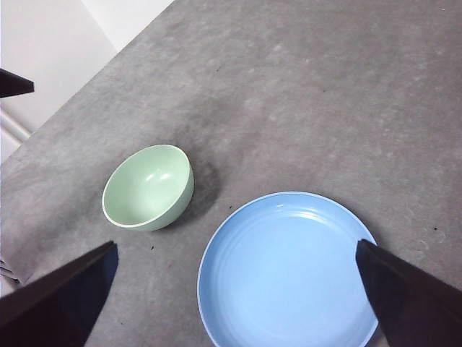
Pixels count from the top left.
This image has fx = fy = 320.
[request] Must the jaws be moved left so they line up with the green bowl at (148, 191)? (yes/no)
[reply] yes
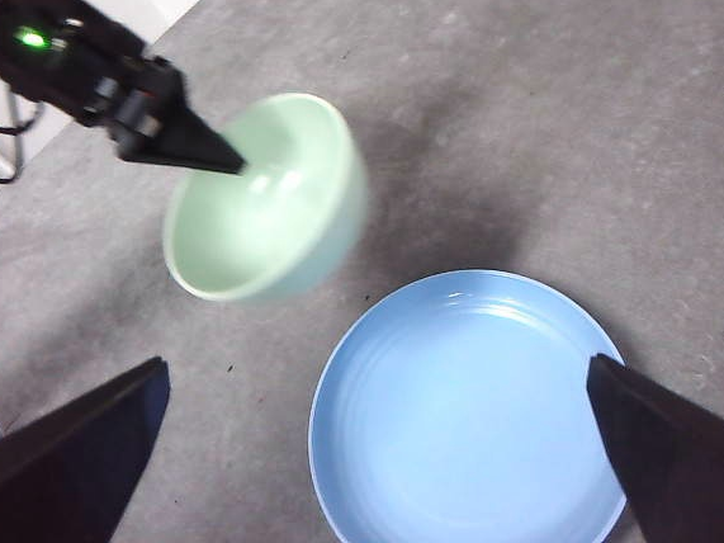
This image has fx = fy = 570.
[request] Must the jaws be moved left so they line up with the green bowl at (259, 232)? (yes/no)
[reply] yes
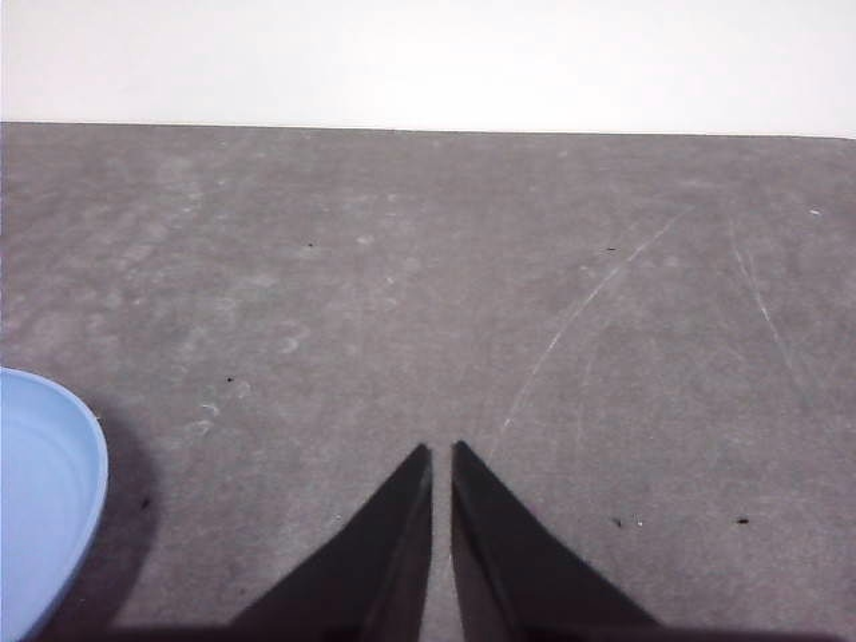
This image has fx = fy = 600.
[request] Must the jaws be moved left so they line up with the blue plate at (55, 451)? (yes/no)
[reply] yes
